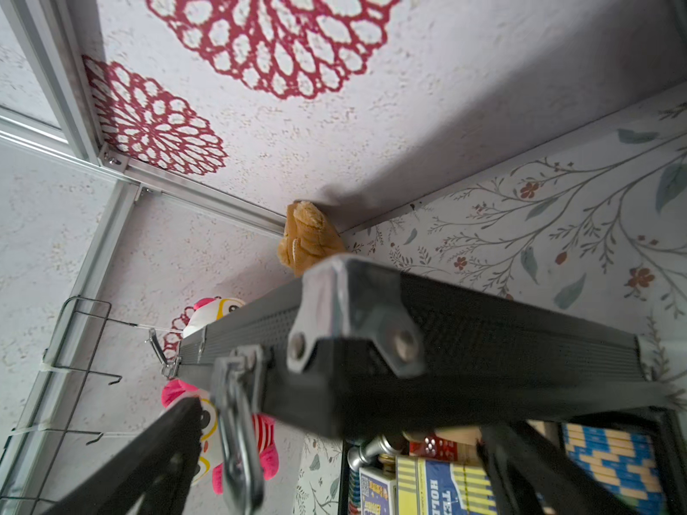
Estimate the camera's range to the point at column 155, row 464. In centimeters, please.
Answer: 7
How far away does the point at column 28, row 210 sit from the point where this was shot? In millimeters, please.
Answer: 408
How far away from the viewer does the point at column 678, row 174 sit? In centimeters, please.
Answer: 19
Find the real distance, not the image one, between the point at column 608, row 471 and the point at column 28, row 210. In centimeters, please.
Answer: 67
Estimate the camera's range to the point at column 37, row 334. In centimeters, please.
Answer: 40
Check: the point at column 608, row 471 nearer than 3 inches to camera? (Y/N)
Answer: N
